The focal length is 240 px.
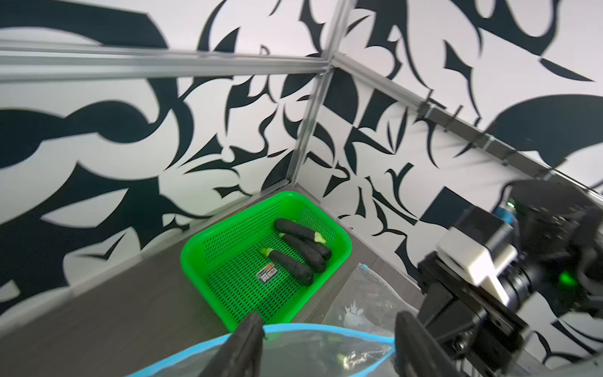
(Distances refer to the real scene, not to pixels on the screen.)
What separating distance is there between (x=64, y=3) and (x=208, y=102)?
0.24 meters

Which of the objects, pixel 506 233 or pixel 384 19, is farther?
pixel 384 19

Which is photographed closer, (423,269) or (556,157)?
(423,269)

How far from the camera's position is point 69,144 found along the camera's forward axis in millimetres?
396

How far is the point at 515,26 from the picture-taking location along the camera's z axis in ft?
1.55

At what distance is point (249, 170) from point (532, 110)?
0.73m

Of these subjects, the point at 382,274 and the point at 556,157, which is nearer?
the point at 556,157

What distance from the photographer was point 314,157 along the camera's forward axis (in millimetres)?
898

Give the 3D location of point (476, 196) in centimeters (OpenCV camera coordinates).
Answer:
(47.4, 2.1, 61.4)

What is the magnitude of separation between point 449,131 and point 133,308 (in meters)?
0.81

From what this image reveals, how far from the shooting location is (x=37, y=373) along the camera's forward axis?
16.23 inches

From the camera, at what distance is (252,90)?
60.3cm

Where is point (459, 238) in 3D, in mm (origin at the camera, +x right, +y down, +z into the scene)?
(119, 35, 173)

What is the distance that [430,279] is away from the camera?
230mm

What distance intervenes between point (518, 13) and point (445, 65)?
0.15 m

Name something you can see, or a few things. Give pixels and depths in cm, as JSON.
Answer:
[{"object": "green basket", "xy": [210, 243], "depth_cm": 56.3}, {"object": "small sticker", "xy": [268, 272], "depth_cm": 62.4}]

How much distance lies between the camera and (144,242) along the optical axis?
23.65 inches

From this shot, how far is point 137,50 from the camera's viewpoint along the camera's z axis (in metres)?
0.37
